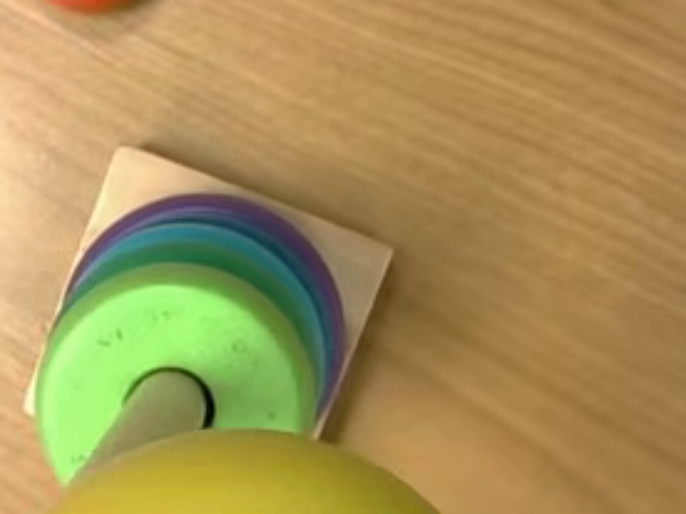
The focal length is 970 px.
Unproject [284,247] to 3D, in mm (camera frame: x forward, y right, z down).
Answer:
(243, -15, -2)

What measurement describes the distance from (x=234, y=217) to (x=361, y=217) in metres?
0.059

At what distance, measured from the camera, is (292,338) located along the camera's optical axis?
0.592ft

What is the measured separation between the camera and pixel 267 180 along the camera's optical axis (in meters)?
0.292

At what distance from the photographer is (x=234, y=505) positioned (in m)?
0.076

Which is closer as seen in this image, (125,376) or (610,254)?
(125,376)

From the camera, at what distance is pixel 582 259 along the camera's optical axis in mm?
300

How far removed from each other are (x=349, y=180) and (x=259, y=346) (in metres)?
0.126

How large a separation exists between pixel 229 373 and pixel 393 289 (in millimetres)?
127

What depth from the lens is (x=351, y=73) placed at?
0.955 feet

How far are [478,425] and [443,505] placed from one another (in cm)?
2.7

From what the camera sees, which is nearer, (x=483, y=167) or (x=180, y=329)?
(x=180, y=329)

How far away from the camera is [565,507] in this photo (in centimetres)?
30.5

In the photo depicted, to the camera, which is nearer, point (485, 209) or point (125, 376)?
point (125, 376)

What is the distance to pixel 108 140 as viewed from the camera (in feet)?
0.945

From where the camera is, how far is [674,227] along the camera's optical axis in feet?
0.987

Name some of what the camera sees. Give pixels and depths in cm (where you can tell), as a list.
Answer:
- light green ring (110, 338)
- pale round peg (167, 408): 15.8 cm
- purple ring (319, 269)

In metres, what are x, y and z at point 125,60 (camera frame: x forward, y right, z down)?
(0.287, -0.066, -0.059)
